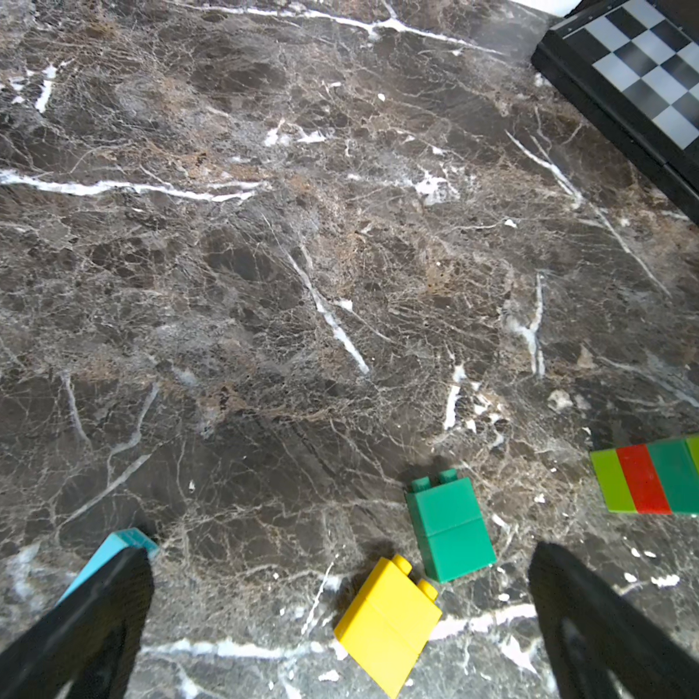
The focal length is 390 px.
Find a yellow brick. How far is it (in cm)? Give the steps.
Pixel: (385, 627)
Endpoints: (354, 600), (424, 645)
Span in the image = √((424 - 354)² + (645 - 600)²) = 83 px
Actual span ≈ 3.6 cm
Distance = focal length · actual span / span in the image = 390 · 3.6 / 83 = 16.9 cm
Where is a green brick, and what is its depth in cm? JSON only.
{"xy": [673, 462], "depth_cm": 18.8}
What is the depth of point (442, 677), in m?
0.18
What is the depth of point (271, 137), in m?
0.28
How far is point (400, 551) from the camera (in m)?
0.20
